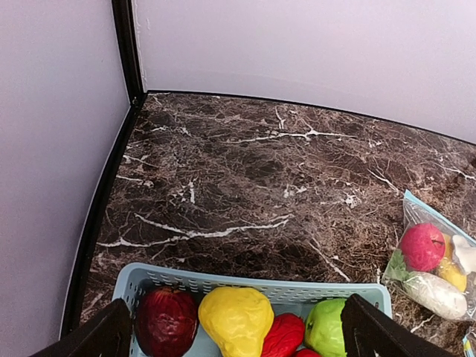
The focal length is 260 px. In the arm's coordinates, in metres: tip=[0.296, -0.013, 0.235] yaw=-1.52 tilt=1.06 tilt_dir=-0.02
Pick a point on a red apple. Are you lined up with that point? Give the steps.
Red apple: at (422, 245)
Going straight down, the gripper lands at: (219, 330)
Error right in the image ≈ 0.296 m
Error up in the image ≈ 0.085 m
Image right, in the arm's axes = (cos(yaw), sin(yaw)) = (cos(-1.52), sin(-1.52)) = (0.051, -0.999)
Image up, in the arm's axes = (-sin(yaw), cos(yaw)) = (0.999, 0.051)
Move = error right * image right + error up * image up = 0.296 * (0.051, -0.999) + 0.085 * (0.999, 0.051) = (0.100, -0.291) m
Target = tip + move = (0.296, -0.013) + (0.100, -0.291) = (0.396, -0.304) m
Distance to move = sqrt(0.100^2 + (-0.291)^2) = 0.308 m
Lined up (within 0.02 m)? 0.308 >= 0.02, so no
